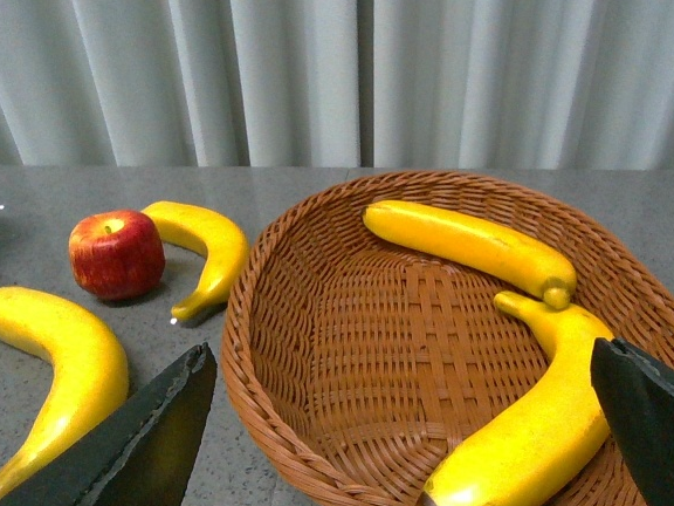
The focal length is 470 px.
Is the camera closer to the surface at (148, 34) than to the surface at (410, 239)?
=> Nope.
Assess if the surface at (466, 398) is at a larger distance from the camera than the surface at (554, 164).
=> Nope.
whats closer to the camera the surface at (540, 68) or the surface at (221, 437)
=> The surface at (221, 437).
